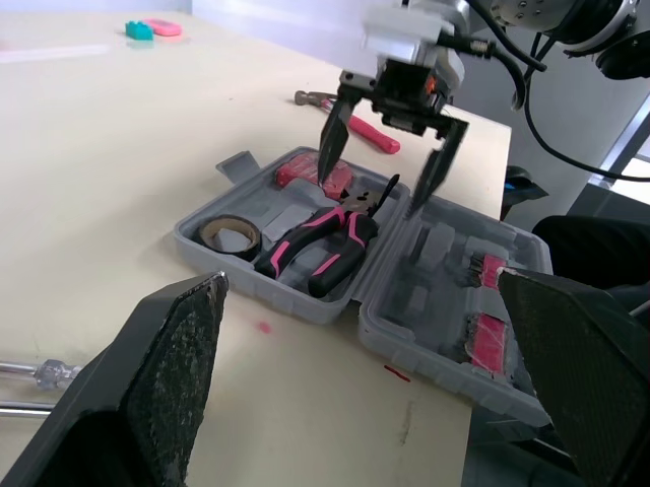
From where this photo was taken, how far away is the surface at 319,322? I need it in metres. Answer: ~0.231 m.
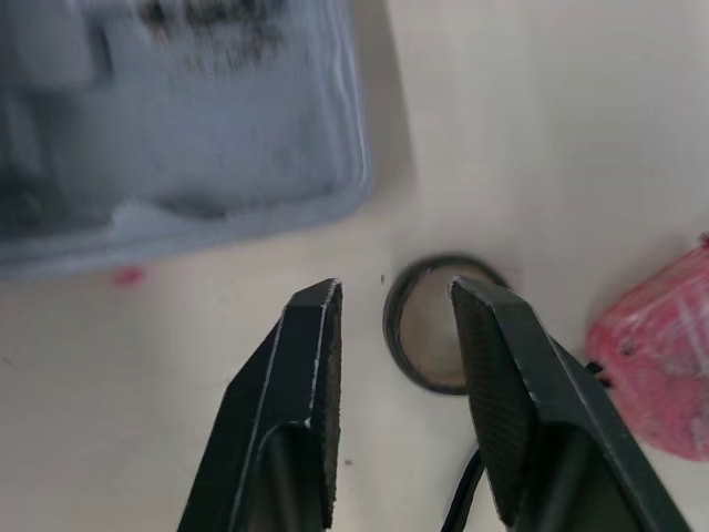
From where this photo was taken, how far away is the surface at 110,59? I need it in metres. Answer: ~0.120 m.
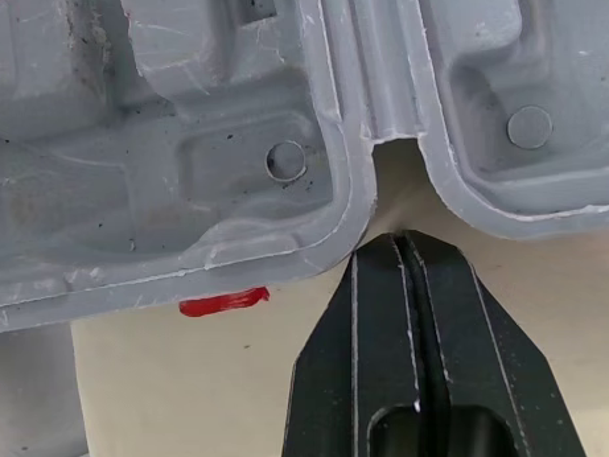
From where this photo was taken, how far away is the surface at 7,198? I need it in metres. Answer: ~0.115 m.
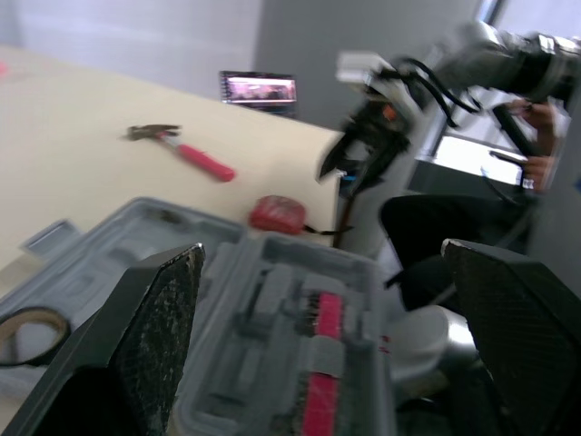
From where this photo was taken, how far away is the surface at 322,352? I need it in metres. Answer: ~0.234 m.
